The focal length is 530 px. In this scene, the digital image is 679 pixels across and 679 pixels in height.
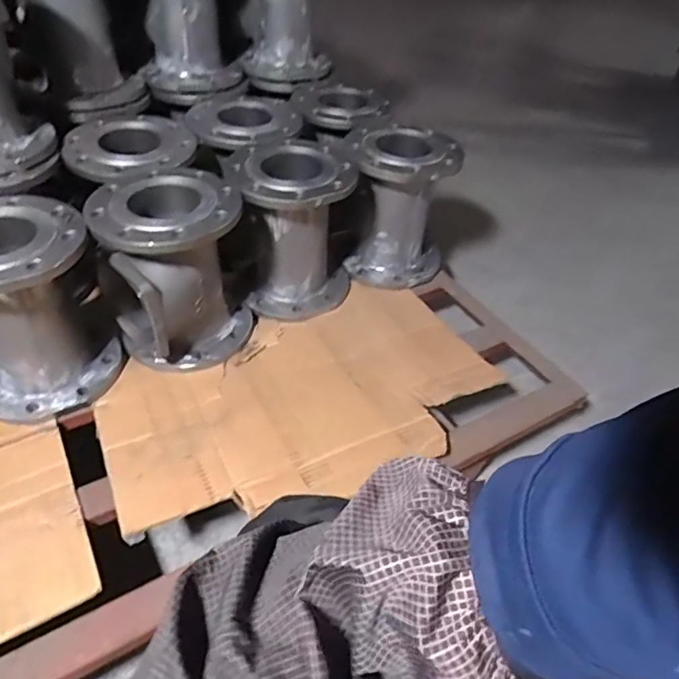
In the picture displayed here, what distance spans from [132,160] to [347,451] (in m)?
0.580

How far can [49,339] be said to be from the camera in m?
0.734

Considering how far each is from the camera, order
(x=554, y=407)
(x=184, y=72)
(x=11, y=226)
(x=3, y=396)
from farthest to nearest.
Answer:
(x=184, y=72) > (x=554, y=407) > (x=3, y=396) > (x=11, y=226)

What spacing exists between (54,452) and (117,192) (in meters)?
0.376

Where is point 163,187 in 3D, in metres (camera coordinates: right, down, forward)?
(-0.268, -0.231, 0.808)

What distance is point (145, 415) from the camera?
2.555 feet

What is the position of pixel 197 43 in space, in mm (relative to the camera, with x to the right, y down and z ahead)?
(-281, -584, 1048)

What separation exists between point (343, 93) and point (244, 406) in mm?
692

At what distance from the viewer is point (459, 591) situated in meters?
0.199

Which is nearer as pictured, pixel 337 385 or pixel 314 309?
pixel 337 385

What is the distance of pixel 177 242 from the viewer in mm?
690

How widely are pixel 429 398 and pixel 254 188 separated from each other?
1.365ft

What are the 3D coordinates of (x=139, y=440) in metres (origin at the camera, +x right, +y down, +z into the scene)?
(-0.281, 0.141, 0.744)

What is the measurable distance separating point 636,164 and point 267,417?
5.648 feet

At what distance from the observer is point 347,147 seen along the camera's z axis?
3.187ft

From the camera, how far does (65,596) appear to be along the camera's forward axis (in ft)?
1.923

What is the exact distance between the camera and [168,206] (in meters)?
0.830

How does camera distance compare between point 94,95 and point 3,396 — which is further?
point 94,95

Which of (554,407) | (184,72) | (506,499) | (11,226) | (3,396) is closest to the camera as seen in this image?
(506,499)

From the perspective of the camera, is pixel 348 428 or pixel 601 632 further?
pixel 348 428

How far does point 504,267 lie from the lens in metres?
1.462

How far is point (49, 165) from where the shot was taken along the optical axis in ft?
2.822

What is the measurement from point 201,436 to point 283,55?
0.853 m
